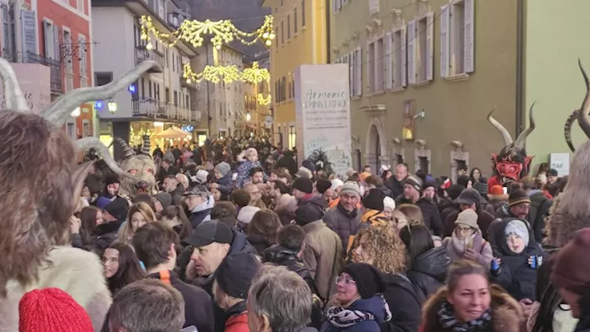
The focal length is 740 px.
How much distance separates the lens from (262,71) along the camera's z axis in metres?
30.5

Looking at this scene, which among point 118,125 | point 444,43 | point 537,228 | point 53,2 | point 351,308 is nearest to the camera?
point 351,308

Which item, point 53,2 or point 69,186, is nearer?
point 69,186

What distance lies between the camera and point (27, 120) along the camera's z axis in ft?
11.4

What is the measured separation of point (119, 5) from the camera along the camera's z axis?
43.2 metres

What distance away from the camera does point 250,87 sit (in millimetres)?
80325

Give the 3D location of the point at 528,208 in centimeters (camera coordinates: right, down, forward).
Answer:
(241, 43, 745)

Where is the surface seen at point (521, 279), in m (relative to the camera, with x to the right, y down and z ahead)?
(1.72, 0.86, 5.49)

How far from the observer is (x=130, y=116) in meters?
44.8

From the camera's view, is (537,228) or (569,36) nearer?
(537,228)

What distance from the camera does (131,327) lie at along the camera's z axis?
2.97 metres

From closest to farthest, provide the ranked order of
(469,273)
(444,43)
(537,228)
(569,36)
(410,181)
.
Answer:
(469,273), (537,228), (410,181), (569,36), (444,43)

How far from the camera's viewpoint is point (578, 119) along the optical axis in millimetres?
7608

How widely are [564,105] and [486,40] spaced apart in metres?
2.64

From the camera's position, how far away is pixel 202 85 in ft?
241

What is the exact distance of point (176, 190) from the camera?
1121 centimetres

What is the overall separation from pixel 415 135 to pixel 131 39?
2719 cm

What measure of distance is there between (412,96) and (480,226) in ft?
45.6

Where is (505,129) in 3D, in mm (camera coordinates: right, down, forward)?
(4056, -698, 13944)

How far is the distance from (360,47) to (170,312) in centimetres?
2630

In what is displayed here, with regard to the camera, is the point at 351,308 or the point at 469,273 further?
the point at 351,308

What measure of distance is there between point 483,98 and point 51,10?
19992 millimetres

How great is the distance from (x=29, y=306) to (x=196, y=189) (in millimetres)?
6650
